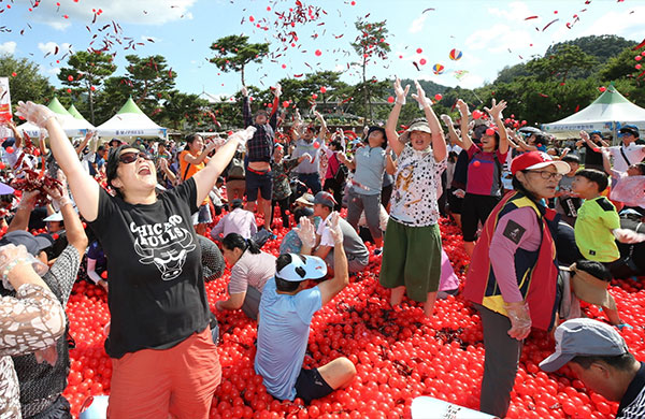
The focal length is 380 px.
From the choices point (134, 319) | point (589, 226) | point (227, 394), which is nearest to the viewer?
point (134, 319)

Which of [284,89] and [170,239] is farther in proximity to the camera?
[284,89]

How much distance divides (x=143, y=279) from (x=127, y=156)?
0.70m

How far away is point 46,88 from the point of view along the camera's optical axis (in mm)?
36312

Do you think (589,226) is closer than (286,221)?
Yes

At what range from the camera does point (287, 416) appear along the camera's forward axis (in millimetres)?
2863

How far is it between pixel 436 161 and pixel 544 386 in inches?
86.1

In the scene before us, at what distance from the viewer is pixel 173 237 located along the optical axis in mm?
2031

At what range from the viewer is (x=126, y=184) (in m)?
2.09

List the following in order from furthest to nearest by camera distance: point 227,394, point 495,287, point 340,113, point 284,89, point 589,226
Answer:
point 340,113 > point 284,89 > point 589,226 > point 227,394 > point 495,287

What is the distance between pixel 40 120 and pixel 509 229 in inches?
107

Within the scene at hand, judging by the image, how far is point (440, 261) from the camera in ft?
13.1

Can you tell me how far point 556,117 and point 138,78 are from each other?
39514 mm

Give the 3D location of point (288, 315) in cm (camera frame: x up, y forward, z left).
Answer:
(-76, 271, 24)

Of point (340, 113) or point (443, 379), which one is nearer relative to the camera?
point (443, 379)

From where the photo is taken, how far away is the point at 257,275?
4.05m

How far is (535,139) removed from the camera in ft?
19.6

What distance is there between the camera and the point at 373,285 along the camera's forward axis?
503 centimetres

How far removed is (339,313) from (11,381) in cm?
338

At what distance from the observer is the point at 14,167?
6832 mm

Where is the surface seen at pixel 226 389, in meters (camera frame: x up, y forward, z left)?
(-1.50, 3.14, 0.80)

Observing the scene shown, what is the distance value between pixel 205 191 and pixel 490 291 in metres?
1.96

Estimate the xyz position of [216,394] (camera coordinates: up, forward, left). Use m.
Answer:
(-1.55, 3.15, 0.88)
